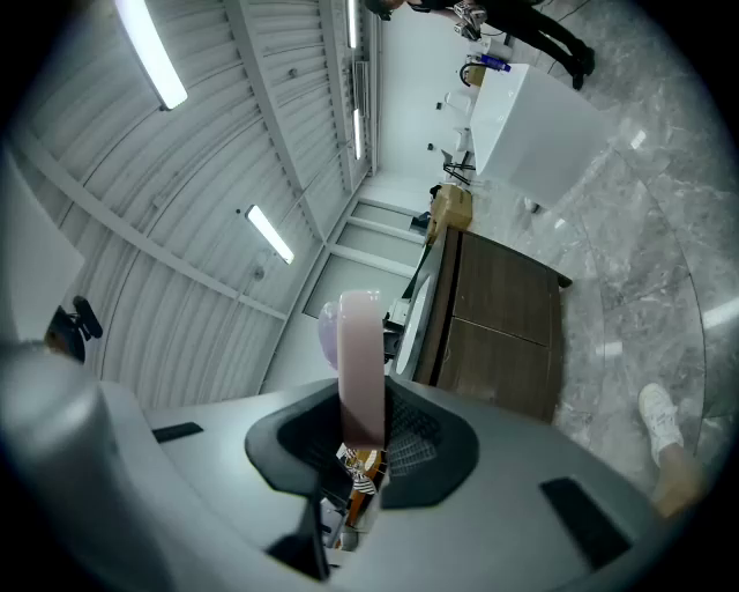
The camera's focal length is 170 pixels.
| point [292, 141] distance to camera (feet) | 6.2 |
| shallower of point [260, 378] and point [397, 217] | point [260, 378] |
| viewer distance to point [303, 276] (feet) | 11.7 |
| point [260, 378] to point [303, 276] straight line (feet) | 7.4 |
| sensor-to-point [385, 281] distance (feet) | 12.8 |
